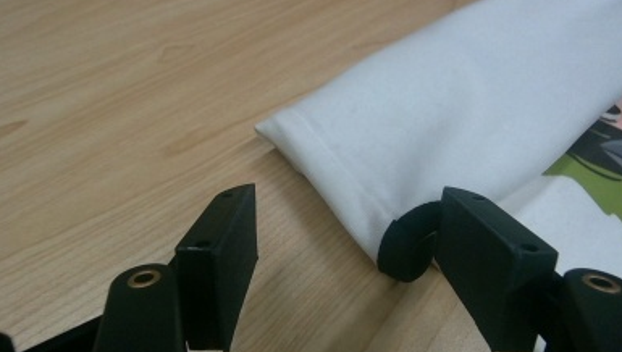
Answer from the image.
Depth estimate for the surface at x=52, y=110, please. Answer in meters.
0.15
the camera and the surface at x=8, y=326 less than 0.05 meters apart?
no
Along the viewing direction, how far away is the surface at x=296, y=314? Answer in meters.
0.11
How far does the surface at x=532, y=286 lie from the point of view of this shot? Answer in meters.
0.07
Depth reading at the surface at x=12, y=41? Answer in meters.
0.18
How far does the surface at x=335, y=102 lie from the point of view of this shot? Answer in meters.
0.12
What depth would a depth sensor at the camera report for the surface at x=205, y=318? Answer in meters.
0.07
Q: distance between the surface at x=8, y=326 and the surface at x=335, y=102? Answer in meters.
0.12
